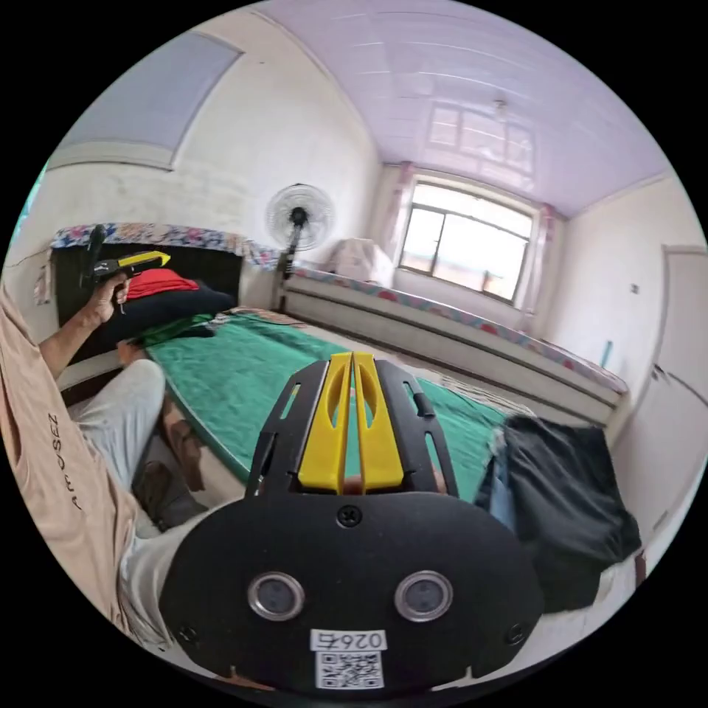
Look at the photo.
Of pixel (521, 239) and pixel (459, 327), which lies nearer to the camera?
pixel (459, 327)
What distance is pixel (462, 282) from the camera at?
3.61m
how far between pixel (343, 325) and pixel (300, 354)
1.01m
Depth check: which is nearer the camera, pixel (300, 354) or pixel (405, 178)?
pixel (300, 354)
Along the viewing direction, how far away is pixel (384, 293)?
1.80m
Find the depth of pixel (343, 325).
2.00m
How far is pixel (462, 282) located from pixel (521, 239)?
1.63m
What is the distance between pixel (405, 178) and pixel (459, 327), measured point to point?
3.62m
